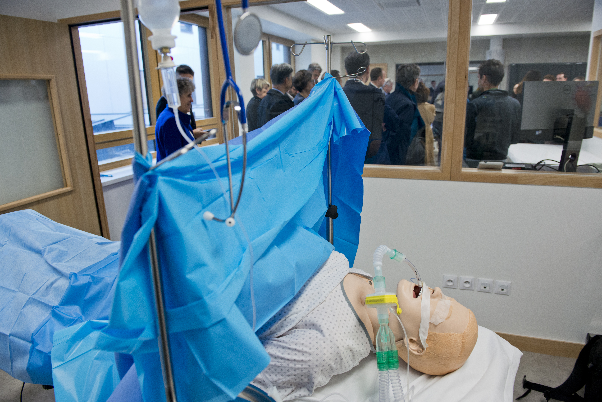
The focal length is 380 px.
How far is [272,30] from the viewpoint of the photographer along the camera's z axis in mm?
2764

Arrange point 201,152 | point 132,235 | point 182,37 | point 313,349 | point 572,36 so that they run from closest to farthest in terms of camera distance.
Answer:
point 132,235 → point 201,152 → point 313,349 → point 572,36 → point 182,37

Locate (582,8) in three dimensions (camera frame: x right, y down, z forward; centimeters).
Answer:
(137, -93, 186)

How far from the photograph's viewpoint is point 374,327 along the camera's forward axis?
1331mm

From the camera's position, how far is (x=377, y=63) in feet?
7.45

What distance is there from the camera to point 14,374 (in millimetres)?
1347

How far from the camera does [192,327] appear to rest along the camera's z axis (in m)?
0.75

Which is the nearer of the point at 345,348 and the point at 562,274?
the point at 345,348

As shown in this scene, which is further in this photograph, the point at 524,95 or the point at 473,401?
the point at 524,95

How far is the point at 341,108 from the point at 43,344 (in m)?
1.39

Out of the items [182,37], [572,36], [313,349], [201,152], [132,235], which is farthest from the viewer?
[182,37]

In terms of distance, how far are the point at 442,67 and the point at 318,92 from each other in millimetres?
954

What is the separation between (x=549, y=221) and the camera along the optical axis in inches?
78.3

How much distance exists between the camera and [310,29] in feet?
7.97

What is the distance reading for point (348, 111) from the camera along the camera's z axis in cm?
157

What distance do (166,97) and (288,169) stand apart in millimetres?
634

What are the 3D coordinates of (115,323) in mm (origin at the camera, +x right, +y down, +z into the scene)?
(-332, 219, 682)

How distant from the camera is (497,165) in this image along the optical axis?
2.07 meters

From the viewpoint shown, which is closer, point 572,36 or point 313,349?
point 313,349

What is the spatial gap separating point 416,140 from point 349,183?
2.60 feet

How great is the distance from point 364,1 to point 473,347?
5.99 ft

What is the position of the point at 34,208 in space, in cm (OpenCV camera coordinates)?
(-172, 5, 246)

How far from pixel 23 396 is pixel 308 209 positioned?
1736 mm
